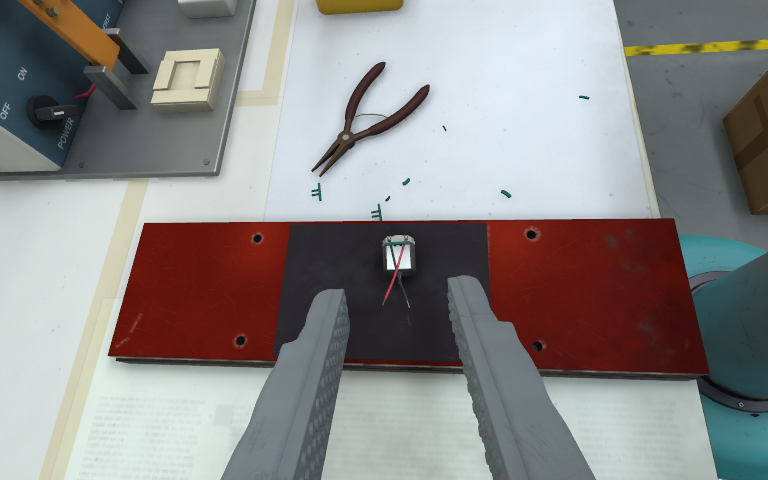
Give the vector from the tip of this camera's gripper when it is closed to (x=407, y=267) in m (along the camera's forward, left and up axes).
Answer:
(0.118, -0.010, 0.006)

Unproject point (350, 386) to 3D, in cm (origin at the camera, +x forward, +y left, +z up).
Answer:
(29.9, 2.3, -9.9)

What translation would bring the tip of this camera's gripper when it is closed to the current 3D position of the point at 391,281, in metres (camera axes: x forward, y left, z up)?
(0.111, 0.000, -0.002)

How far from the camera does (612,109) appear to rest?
0.360 m

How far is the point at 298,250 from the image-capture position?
315 mm

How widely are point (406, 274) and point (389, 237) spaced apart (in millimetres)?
27

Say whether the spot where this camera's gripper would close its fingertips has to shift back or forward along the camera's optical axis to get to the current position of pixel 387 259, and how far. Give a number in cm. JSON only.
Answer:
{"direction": "forward", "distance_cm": 12.2}

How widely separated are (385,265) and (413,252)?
0.021 m

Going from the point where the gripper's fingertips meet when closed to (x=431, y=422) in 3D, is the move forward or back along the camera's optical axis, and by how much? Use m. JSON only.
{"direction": "forward", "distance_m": 0.118}

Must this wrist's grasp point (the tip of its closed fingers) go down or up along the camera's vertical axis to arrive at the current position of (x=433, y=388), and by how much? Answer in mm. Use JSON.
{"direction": "down", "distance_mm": 74}

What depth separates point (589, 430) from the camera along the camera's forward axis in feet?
0.896

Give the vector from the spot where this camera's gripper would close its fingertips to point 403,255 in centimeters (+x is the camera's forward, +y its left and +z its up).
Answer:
(12.2, -0.7, 1.4)

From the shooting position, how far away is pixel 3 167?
0.384 metres

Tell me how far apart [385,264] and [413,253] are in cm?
2.0

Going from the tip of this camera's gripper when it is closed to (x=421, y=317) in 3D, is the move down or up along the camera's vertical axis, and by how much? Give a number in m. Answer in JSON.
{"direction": "down", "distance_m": 0.026}

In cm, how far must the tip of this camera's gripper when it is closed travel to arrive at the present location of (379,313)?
12.7

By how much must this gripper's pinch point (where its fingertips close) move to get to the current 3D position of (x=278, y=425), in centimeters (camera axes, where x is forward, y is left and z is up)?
(-7.2, 2.8, -1.6)

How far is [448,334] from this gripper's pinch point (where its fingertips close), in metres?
0.125

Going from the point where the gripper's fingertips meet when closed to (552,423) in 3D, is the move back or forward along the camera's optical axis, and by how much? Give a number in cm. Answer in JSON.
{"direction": "back", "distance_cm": 8.1}

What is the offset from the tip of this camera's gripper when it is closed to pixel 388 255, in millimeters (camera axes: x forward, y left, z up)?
(123, 2, 14)
